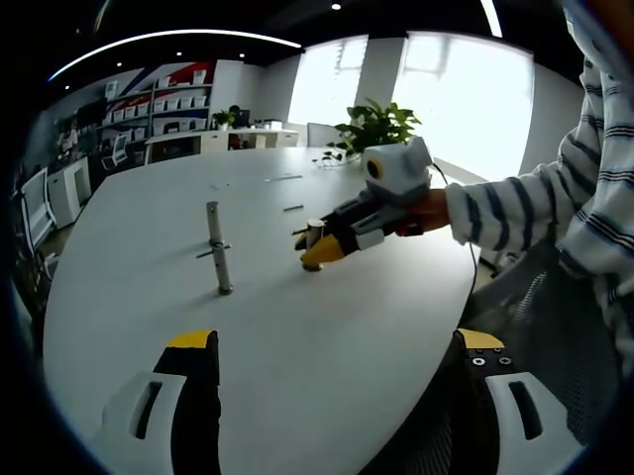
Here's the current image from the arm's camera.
Give me the depth of the spot at pixel (377, 179). No need to be exact. Write numbers in words.
Answer: twenty-four centimetres
Farther one, the spot at pixel (494, 160) or the spot at pixel (306, 199)?
Answer: the spot at pixel (494, 160)
how much further back is the spot at pixel (188, 252) compared to the spot at pixel (341, 338)
No need to be exact. Write numbers in words.
Answer: six centimetres
Report the depth value at the spot at pixel (440, 321). No need to be exact. Write numbers in words.
Answer: twenty-three centimetres
How far is the spot at pixel (415, 87) from where the picture was taken? No need to be exact. Write numbers in words.
Answer: one hundred ninety-six centimetres
Checking: how far is the spot at pixel (341, 338) from the spot at pixel (440, 321)? No need to be exact. Write numbers in words.
Answer: fourteen centimetres
